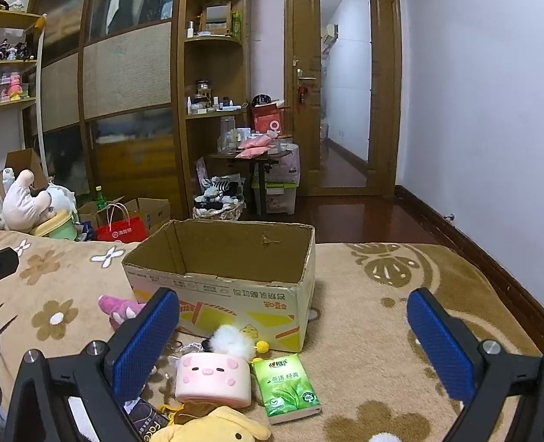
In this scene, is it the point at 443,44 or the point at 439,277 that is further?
the point at 443,44

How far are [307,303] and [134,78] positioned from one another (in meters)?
1.520

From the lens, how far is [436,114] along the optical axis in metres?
1.430

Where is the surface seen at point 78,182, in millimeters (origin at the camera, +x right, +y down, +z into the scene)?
(-1411, -261, 1580)

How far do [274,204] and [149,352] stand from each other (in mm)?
1678

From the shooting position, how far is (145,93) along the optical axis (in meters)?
1.271

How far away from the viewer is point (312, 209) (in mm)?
1950

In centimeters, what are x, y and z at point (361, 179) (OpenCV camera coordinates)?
(74.8, -34.4, 216.3)

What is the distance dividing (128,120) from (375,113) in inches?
69.49

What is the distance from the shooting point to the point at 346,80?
1.816m

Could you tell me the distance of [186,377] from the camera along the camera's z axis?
0.231 meters

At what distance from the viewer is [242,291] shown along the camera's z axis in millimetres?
282

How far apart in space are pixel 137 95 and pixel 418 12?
6.552 feet

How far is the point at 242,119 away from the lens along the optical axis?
5.133 feet

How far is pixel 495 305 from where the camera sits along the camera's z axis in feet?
1.097

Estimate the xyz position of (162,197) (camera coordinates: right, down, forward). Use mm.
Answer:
(-680, -139, 1581)

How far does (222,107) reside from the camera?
4.918 feet

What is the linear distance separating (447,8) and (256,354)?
193.0 centimetres

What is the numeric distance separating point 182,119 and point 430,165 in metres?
1.604

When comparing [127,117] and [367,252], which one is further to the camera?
[127,117]

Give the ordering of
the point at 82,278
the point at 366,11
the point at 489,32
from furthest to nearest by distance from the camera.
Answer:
the point at 366,11 > the point at 489,32 > the point at 82,278

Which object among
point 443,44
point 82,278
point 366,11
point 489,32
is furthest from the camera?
point 366,11

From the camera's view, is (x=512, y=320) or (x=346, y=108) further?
(x=346, y=108)
